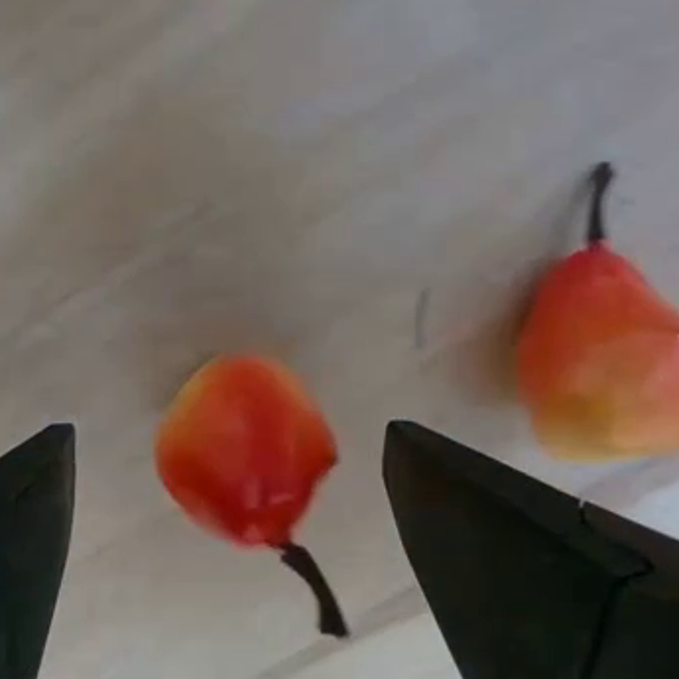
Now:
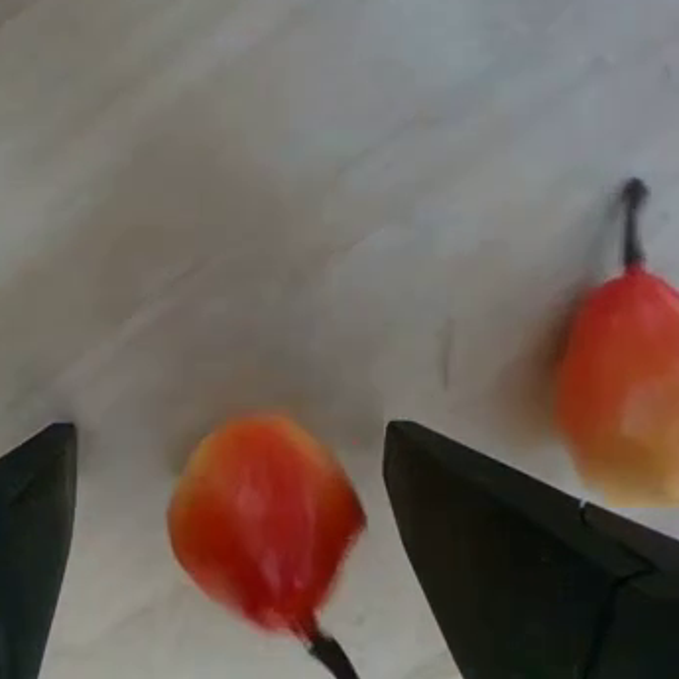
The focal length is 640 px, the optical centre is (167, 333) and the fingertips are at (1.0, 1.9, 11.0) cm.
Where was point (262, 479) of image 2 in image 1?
[247, 411]
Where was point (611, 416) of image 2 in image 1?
[566, 377]
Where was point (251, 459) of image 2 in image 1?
[237, 393]
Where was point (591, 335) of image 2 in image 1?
[553, 303]
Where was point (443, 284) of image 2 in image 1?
[422, 248]
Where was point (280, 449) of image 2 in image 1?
[263, 391]
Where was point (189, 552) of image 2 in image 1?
[176, 476]
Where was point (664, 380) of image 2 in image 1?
[614, 346]
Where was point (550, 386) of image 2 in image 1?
[513, 348]
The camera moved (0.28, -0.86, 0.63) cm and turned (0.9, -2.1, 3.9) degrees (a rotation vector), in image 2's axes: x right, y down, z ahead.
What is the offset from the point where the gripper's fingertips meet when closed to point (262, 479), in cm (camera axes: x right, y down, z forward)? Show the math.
Same point in image 1: (247, 411)
Lens distortion: small
Without the rotation = (247, 411) rotated by (-0.9, 2.1, -3.9) degrees = (277, 415)
Shift in y = 415 - 479 = -64 px
Pixels from centre = 415 - 333 = 82 px
Depth = (focal length × move down - pixels from centre × move ahead) / shift = (640 × (-0.86) - 82 × 0.63) / (-64) = (-550.4 - 51.66) / (-64) = -602.06 / (-64) = 9.4 cm
Right of the camera = (x - centre x) × depth / focal length = (262 - 167) × 9.4 / 640 = 1.4 cm
Down from the camera = (y - centre y) × depth / focal length = (479 - 333) × 9.4 / 640 = 2.1 cm
From the fingertips = (right, down, depth) - fingertips = (1.4, 2.1, 9.4) - (1.0, 1.9, 11.0) = (0.4, 0.2, -1.6) cm
Is that point where the fingertips would close? yes
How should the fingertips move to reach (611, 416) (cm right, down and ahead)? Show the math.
Same point in image 1: (566, 377)
Lens distortion: small
Without the rotation = (566, 377) rotated by (-0.9, 2.1, -3.9) degrees = (602, 360)
Shift in y = 360 - 416 = -56 px
Pixels from centre = 360 - 333 = 27 px
Depth = (focal length × move down - pixels from centre × move ahead) / shift = (640 × (-0.86) - 27 × 0.63) / (-56) = (-550.4 - 17.01) / (-56) = -567.41 / (-56) = 10.1 cm
Right of the camera = (x - centre x) × depth / focal length = (611 - 167) × 10.1 / 640 = 7.0 cm
Down from the camera = (y - centre y) × depth / focal length = (416 - 333) × 10.1 / 640 = 1.3 cm
From the fingertips = (right, down, depth) - fingertips = (7.0, 1.3, 10.1) - (1.0, 1.9, 11.0) = (6.0, -0.6, -0.9) cm
Is that point where the fingertips would close? no
